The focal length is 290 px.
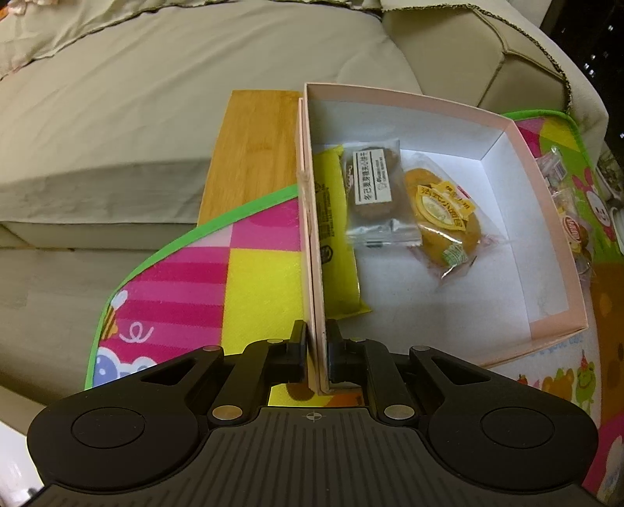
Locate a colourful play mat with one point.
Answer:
(187, 288)

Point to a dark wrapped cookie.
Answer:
[371, 183]

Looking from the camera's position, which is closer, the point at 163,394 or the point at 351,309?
the point at 163,394

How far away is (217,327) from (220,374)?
0.380 ft

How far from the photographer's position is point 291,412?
6.1 cm

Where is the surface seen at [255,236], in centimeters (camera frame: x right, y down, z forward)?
(-4.6, -2.0, 21.8)

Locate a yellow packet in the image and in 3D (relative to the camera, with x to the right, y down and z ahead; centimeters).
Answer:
(335, 218), at (1.4, -3.1, 20.3)

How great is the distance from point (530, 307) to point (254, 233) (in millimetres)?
236

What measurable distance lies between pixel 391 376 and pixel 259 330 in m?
0.131

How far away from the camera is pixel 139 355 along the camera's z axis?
0.588ft

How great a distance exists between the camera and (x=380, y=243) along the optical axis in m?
0.202

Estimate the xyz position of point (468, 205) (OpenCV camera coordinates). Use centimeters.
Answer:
(12.2, -4.5, 20.7)

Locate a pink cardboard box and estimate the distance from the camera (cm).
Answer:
(546, 218), 18.4 cm

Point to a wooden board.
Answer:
(249,156)

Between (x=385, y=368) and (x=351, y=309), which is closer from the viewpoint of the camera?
(x=385, y=368)

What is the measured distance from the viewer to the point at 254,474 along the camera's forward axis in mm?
41

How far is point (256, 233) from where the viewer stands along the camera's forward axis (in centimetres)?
22.0

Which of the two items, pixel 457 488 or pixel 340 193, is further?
pixel 340 193

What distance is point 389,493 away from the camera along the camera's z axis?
36 mm

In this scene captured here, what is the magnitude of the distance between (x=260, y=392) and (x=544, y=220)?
0.245 meters

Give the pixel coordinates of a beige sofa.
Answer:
(155, 97)

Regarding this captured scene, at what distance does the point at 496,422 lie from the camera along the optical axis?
0.049 meters

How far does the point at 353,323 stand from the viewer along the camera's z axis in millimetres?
187
